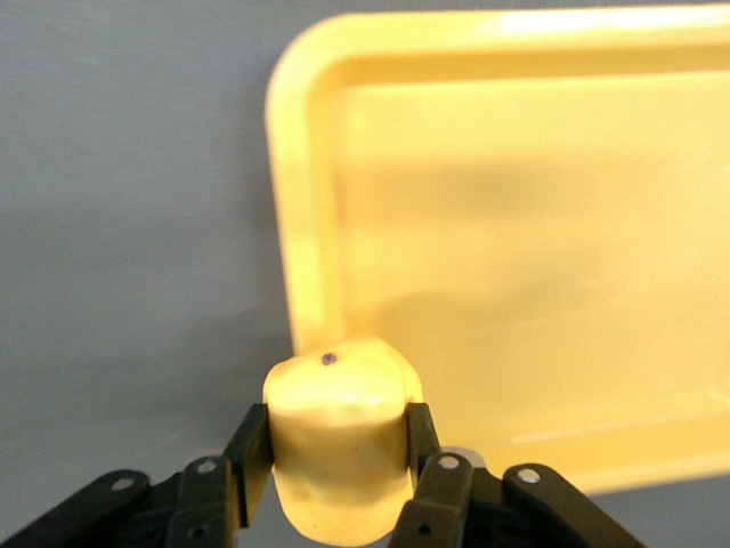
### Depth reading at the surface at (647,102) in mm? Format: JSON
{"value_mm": 220}

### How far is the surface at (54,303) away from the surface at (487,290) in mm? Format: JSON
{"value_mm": 223}

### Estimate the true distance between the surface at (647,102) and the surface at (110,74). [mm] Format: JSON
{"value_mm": 252}

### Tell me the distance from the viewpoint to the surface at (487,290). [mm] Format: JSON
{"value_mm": 243}

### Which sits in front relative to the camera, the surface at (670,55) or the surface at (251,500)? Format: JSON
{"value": "surface at (251,500)"}

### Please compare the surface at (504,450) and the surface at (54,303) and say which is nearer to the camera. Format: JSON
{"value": "surface at (54,303)"}

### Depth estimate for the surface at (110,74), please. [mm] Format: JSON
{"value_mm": 187}

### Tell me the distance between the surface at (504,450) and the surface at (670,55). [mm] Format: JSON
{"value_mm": 232}

